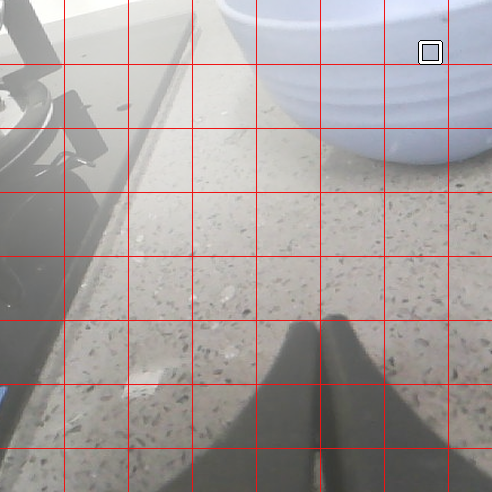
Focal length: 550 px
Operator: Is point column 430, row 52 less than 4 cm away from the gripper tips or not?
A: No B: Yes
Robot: A
